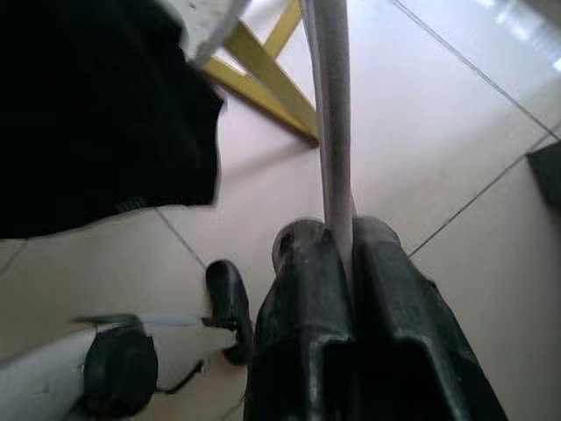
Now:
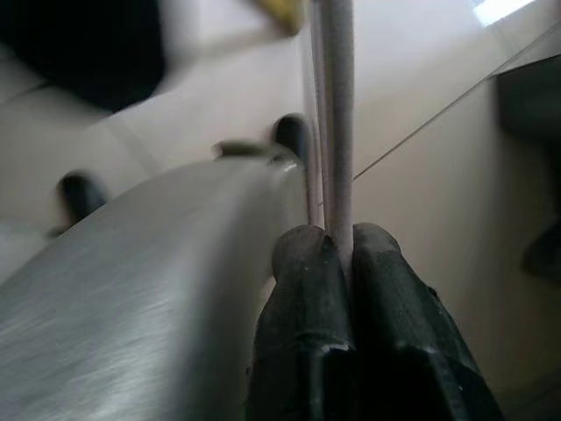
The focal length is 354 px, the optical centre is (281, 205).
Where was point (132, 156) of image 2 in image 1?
[189, 249]
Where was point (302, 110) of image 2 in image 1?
hidden
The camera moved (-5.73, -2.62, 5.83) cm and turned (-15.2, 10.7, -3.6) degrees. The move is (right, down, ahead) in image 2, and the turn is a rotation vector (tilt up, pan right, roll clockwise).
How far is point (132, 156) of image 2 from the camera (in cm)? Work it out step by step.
In image 1: (189, 249)
Lens distortion: small
Corrected for the turn = (189, 249) rotated by (15.2, -10.7, 3.6) degrees = (113, 146)
Shift in x = 113 - 132 = -19 px
Pixels from centre = 113 - 281 = -168 px
Depth = (focal length · move right - pixels from centre · move ahead) / shift = (354 · (-5.73) - (-168) · 5.83) / (-19) = (-2028.42 - (-979.44)) / (-19) = -1048.98 / (-19) = 55.2 cm
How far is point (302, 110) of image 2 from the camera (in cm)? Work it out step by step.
In image 1: hidden, so can't triangulate
Depth ≈ 56.0 cm
